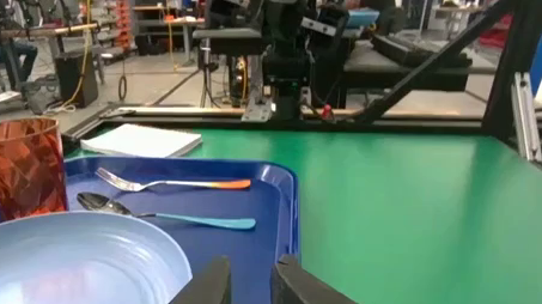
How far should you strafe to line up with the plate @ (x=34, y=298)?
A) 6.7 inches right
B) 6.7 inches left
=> B
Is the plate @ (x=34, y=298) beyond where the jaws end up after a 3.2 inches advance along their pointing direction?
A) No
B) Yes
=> B
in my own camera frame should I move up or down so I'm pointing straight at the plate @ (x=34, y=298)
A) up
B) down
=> B
